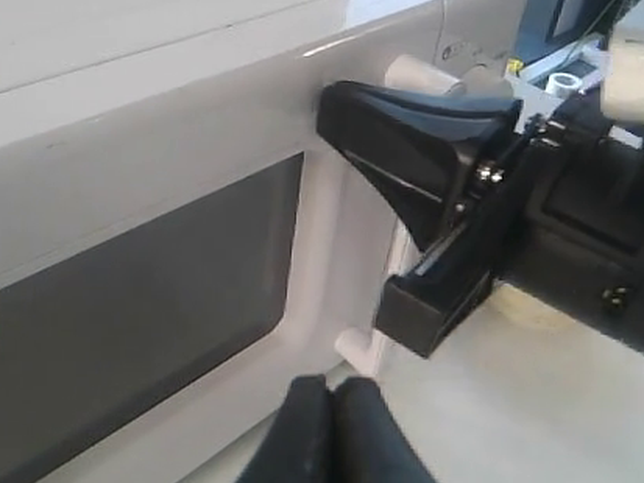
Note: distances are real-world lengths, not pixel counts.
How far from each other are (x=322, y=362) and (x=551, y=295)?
187mm

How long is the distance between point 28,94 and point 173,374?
17.1 centimetres

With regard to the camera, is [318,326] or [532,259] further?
[318,326]

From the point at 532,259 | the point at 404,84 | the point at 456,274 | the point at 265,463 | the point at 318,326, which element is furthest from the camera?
the point at 318,326

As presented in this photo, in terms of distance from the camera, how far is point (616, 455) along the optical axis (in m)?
0.471

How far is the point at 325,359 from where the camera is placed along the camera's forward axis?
44.2 cm

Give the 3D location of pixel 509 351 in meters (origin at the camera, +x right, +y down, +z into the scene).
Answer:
(0.128, 0.075, 0.528)

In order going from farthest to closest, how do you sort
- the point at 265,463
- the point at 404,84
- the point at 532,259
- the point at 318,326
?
the point at 318,326 → the point at 404,84 → the point at 532,259 → the point at 265,463

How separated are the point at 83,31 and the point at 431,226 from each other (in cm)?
14.6

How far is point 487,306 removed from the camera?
55.9cm

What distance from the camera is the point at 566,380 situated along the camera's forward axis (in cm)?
51.3

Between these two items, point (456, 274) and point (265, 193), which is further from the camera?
point (265, 193)

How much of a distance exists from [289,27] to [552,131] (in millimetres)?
106

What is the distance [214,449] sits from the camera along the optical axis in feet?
1.355

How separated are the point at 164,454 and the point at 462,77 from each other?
23.8 cm

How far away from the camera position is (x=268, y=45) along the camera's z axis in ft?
0.917

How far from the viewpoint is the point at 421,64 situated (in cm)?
32.6

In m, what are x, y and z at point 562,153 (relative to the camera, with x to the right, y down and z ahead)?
(0.085, -0.031, 0.272)

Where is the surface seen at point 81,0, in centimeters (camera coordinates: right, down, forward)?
(-8.9, -9.0, 28.6)

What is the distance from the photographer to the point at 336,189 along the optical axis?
35.3cm

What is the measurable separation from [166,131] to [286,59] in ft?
0.180

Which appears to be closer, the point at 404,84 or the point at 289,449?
the point at 289,449

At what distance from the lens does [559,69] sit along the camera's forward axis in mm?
2236
